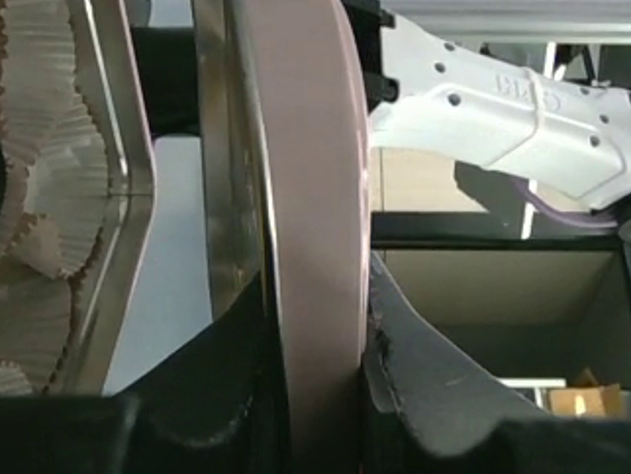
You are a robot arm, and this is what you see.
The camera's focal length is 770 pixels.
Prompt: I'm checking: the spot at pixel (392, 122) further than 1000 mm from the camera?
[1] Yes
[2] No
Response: 2

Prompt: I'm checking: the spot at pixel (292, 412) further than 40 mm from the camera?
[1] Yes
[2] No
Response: 1

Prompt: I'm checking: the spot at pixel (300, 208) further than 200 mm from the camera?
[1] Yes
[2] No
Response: 2

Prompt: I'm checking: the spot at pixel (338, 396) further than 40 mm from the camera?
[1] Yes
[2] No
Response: 1

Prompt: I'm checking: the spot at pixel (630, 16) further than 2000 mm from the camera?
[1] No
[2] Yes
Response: 1

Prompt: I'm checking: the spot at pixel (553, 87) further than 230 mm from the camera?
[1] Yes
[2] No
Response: 1

